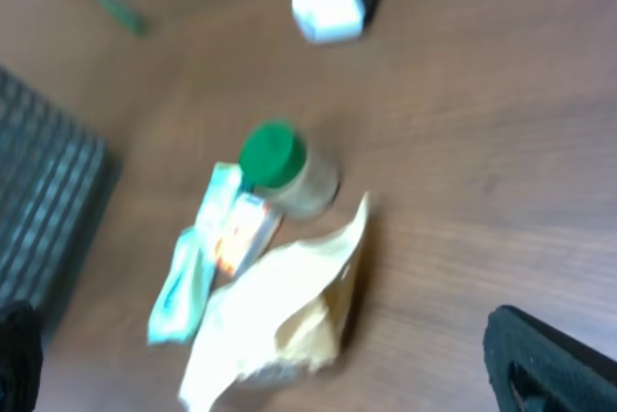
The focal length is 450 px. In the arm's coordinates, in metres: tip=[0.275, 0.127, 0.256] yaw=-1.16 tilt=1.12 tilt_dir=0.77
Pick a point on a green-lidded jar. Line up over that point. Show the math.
Green-lidded jar: at (288, 170)
Going straight down, the gripper lands at: (528, 407)
Error right in the picture ≈ -0.130 m
Error up in the picture ≈ 0.187 m
Picture right, in the arm's axes = (cos(yaw), sin(yaw)) = (cos(-1.16), sin(-1.16)) = (0.399, -0.917)
Picture up, in the arm's axes = (-sin(yaw), cos(yaw)) = (0.917, 0.399)
Move = error right × picture right + error up × picture up = -0.130 × (0.399, -0.917) + 0.187 × (0.917, 0.399) = (0.120, 0.194) m
Target = tip + move = (0.275, 0.127) + (0.120, 0.194) = (0.395, 0.321) m
Length of the move = √(0.120² + 0.194²) = 0.228 m
Already lined up (within 0.02 m)? 0.228 ≥ 0.02, so no
